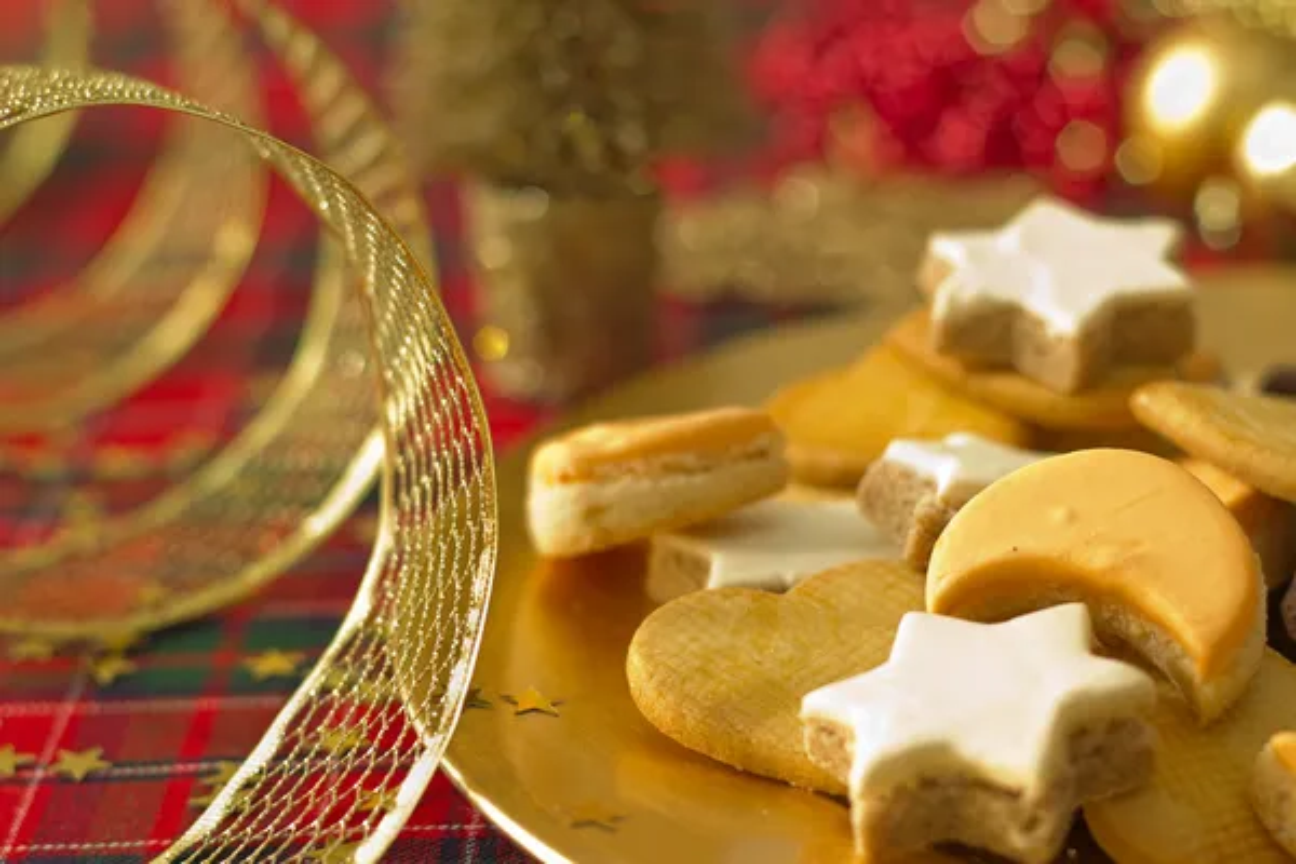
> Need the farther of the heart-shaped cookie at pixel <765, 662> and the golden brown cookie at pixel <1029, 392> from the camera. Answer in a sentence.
I think the golden brown cookie.
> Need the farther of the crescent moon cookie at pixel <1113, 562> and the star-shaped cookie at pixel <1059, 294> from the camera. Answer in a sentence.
I think the star-shaped cookie.
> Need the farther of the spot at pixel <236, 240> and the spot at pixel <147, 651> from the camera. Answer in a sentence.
I think the spot at pixel <236, 240>.
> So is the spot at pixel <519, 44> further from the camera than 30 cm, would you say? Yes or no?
Yes.
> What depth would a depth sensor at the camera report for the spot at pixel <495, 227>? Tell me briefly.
Somewhere near 52.4 cm.
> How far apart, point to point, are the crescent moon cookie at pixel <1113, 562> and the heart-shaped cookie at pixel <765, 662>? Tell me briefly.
About 5.2 cm, straight-line.
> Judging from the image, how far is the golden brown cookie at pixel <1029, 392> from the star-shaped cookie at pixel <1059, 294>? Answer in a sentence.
They're about 1.7 cm apart.
